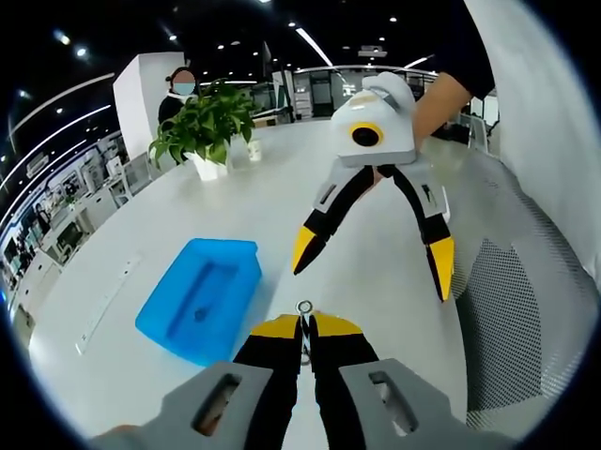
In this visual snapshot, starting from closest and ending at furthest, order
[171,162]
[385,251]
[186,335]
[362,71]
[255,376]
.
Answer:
[255,376], [186,335], [385,251], [171,162], [362,71]

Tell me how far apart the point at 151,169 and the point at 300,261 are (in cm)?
274.3

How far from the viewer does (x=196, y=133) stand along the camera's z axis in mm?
489

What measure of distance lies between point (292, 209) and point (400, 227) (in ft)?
0.69

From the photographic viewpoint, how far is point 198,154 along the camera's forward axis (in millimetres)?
506

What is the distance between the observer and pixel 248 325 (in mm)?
208

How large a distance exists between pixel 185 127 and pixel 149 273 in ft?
1.47

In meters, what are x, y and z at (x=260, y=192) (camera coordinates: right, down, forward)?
(-0.110, -0.085, 0.488)

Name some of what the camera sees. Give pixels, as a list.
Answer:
- tweezers (302, 336)

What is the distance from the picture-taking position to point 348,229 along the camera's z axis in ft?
1.08

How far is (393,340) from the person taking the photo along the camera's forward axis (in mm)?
169

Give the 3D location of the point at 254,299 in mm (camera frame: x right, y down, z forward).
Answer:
(-64, 95, 239)

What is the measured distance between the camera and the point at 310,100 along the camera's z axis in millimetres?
5126

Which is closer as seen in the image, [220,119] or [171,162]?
[220,119]

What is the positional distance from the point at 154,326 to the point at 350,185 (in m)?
0.29

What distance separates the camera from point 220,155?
1.758ft

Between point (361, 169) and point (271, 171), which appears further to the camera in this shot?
point (271, 171)

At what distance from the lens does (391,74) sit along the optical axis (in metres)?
0.12
